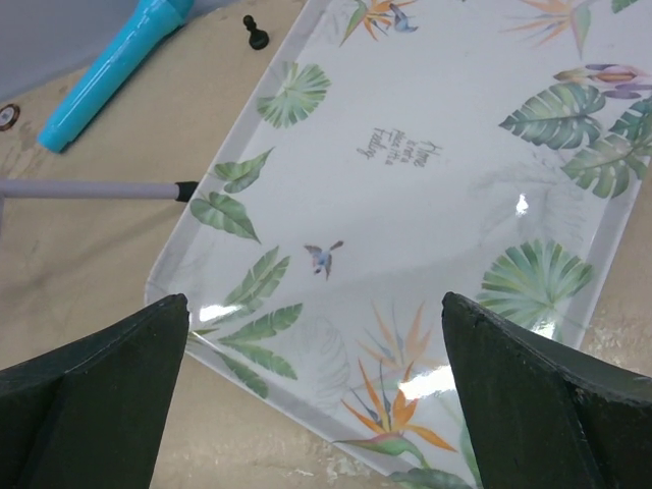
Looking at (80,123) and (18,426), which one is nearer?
(18,426)

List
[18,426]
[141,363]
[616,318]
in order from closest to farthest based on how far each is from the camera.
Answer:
[18,426] < [141,363] < [616,318]

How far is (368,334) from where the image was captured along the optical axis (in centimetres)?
30.6

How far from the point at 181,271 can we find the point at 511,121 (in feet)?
0.939

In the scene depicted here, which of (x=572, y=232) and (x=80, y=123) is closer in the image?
(x=572, y=232)

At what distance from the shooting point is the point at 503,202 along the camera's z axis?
30.9cm

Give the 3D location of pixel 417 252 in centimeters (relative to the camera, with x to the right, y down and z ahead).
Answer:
(6.4, 0.5, 31.5)

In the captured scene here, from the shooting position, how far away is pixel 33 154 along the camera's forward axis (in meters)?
0.502

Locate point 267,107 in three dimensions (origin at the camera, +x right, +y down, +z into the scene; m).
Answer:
(-0.054, -0.126, 0.408)

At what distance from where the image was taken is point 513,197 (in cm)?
30.8

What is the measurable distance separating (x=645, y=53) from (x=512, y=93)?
9.1cm

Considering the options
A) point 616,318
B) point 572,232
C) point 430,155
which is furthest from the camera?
point 430,155

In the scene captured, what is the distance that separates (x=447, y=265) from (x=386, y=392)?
3.74 inches

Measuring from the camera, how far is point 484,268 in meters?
0.297

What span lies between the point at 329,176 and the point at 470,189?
109 millimetres

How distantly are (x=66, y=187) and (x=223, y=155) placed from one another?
127mm

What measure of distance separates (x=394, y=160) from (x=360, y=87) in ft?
0.272

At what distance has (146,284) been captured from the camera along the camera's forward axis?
1.263 feet

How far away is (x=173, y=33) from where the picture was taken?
1.639 feet

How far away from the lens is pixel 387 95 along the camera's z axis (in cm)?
37.0

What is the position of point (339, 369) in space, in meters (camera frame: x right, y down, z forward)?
(0.009, 0.086, 0.303)

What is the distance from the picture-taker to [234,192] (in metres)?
0.384
